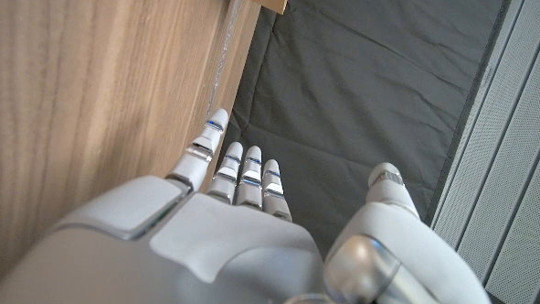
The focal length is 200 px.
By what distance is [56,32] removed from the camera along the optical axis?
10.1 centimetres

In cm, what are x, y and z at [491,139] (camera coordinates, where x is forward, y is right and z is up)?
(130.3, 145.8, 7.5)

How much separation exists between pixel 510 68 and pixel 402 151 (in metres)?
1.349

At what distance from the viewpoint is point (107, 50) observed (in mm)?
132

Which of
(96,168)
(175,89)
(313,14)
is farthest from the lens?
(313,14)

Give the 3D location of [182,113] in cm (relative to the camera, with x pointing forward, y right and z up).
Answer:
(27.0, -11.5, 4.7)

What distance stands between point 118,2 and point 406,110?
826mm

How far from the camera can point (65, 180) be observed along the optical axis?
0.129m

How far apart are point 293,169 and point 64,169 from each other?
23.47 inches

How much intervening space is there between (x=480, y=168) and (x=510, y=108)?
0.397m

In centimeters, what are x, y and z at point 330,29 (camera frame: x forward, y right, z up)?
(66.5, 19.7, 36.8)

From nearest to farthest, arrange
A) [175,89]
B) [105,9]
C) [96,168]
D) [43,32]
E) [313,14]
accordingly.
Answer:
[43,32] → [105,9] → [96,168] → [175,89] → [313,14]

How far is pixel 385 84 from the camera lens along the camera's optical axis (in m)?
0.700

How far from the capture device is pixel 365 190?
2.356 ft

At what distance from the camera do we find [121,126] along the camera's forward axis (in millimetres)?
166

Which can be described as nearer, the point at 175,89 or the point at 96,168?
the point at 96,168

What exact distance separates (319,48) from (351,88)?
161 mm

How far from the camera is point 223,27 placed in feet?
1.089

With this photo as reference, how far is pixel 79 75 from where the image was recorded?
119 mm

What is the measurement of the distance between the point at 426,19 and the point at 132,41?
918 mm

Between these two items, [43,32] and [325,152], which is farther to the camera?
[325,152]

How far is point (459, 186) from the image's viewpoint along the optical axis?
52.51 inches

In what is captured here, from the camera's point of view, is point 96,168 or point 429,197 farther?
point 429,197
